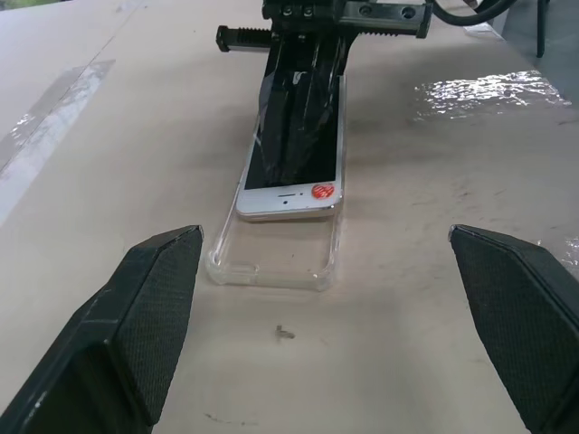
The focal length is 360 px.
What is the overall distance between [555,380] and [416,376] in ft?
0.21

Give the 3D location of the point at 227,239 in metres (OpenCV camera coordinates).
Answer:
(-0.031, 0.011, 0.174)

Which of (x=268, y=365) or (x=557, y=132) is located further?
(x=557, y=132)

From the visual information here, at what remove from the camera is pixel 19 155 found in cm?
24.7

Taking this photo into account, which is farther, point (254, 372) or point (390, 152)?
point (390, 152)

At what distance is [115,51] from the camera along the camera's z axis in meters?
0.34

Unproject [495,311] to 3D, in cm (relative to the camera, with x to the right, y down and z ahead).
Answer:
(4.6, 2.1, 7.9)

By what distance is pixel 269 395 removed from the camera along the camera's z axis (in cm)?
12.3

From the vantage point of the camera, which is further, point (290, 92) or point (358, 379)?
point (290, 92)

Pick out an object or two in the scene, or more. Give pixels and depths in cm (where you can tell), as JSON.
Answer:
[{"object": "white smartphone", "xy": [295, 172], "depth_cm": 17.7}, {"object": "clear plastic phone case", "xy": [270, 263]}]

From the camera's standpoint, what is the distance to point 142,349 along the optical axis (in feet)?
0.21

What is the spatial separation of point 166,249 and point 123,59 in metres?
0.32

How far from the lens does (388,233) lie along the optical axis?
0.16 m

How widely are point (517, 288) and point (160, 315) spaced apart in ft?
0.24

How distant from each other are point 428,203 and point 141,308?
14.3 centimetres

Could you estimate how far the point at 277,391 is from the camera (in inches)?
4.86

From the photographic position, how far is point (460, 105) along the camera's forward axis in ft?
0.71

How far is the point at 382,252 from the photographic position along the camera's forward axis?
6.19 inches
